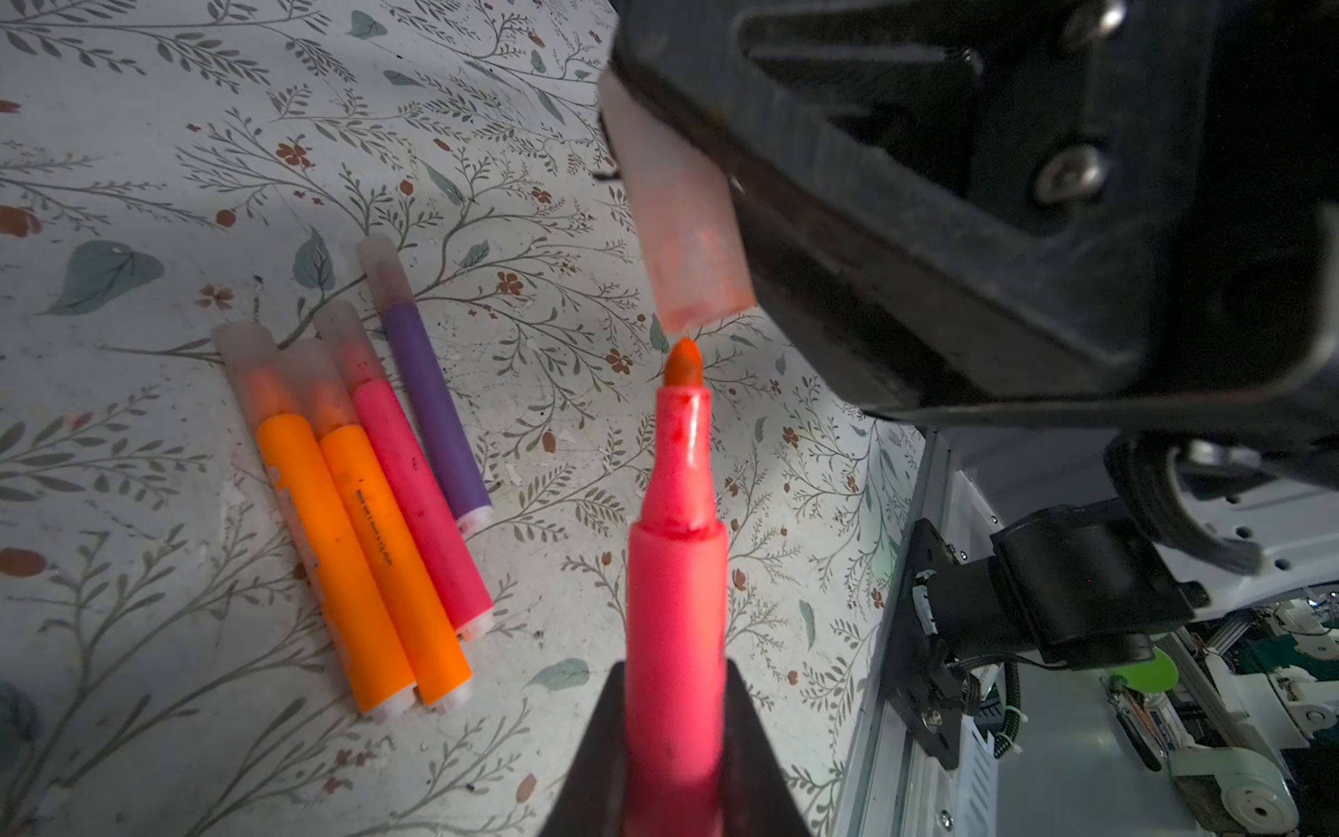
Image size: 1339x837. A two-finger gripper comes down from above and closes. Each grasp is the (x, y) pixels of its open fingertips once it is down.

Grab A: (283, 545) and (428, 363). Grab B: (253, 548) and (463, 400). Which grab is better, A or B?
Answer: B

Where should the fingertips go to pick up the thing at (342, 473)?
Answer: [[212, 465], [476, 421]]

